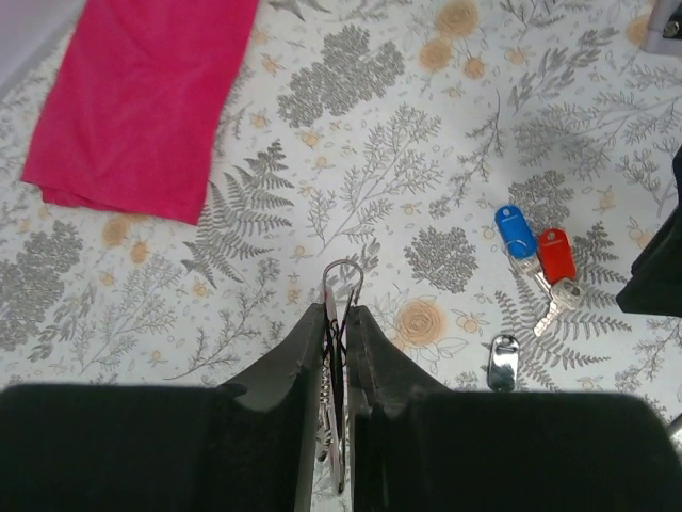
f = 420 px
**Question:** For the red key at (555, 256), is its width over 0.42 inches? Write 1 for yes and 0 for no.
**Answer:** 1

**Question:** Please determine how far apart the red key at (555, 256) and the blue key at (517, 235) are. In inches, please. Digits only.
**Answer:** 1.3

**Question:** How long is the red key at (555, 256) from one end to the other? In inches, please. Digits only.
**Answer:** 1.6

